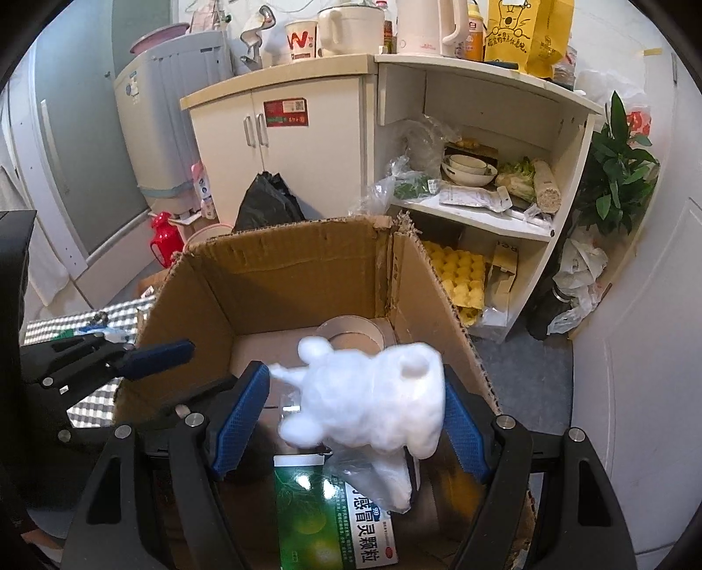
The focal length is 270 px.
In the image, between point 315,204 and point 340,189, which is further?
point 315,204

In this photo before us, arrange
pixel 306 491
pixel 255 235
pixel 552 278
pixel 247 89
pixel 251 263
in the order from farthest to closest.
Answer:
pixel 552 278 → pixel 247 89 → pixel 251 263 → pixel 255 235 → pixel 306 491

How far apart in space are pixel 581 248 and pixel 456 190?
1.439 feet

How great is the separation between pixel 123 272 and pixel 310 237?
150.0 centimetres

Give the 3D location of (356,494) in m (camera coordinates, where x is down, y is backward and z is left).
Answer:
(0.130, -0.141, -0.003)

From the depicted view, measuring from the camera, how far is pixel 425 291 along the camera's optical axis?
20.7 cm

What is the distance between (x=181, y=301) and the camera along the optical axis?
0.218 meters

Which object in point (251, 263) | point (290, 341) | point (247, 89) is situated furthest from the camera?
point (247, 89)

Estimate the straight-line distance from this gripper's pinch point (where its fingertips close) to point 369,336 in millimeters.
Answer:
191

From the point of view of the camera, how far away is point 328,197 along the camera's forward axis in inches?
27.57

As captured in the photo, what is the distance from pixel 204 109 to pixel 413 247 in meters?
0.903

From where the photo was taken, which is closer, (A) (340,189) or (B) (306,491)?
(B) (306,491)

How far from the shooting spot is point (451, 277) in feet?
2.697

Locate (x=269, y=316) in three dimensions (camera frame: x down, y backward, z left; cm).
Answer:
(2.6, -31.1, 9.7)

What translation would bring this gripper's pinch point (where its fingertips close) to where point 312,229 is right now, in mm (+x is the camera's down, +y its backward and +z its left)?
(-95, -111, 36)

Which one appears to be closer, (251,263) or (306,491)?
(306,491)

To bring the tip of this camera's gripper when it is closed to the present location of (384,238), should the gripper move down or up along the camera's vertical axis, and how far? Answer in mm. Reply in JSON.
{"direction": "up", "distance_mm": 90}

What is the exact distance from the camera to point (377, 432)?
0.302 feet

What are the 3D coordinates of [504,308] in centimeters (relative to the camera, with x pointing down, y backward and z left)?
(4.6, -82.5, -52.6)

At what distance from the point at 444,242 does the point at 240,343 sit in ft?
2.737

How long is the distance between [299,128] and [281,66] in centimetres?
17.9

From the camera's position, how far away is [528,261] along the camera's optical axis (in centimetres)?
70.9

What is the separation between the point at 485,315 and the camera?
2.696 feet

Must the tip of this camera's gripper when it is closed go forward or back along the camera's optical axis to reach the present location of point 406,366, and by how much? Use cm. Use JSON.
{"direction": "back", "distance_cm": 3.2}

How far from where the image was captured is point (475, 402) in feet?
0.268

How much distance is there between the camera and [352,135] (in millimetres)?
545

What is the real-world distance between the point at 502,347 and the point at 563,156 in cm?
65.5
